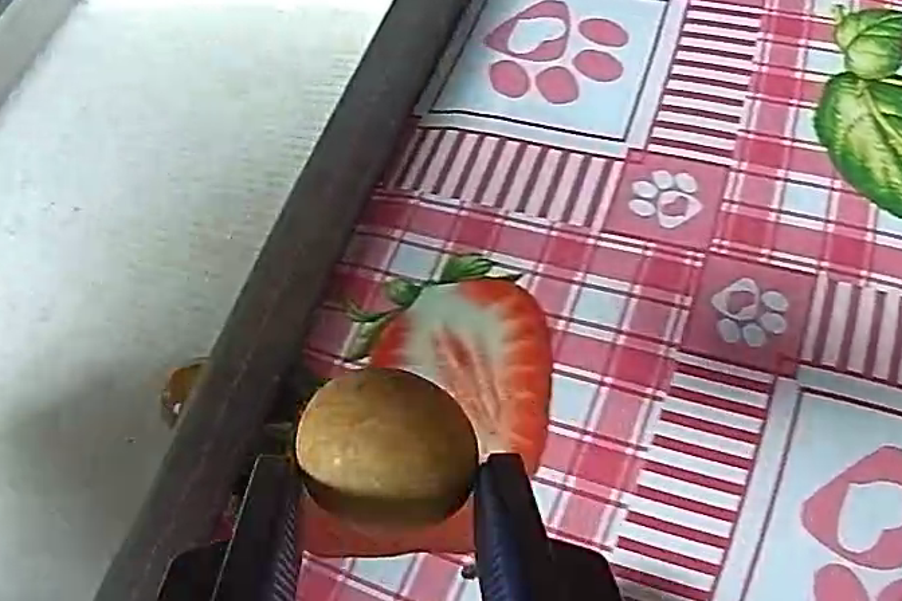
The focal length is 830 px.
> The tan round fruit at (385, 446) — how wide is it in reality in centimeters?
3
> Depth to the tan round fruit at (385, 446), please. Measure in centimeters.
11
